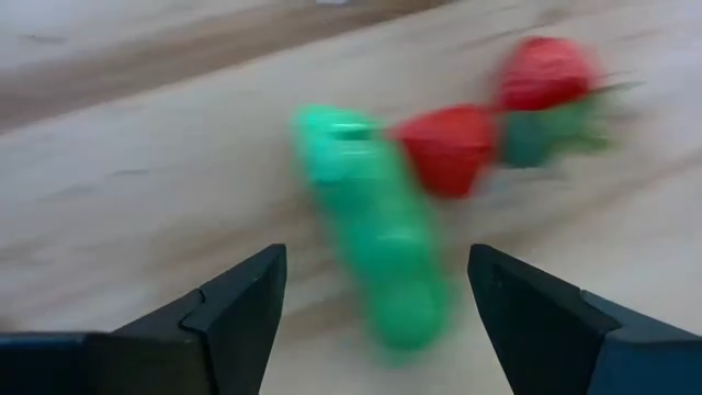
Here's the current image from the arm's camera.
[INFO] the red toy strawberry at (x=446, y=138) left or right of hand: right
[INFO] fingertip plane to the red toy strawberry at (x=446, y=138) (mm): 13
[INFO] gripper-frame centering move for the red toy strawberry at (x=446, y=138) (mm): right by 19, up by 36
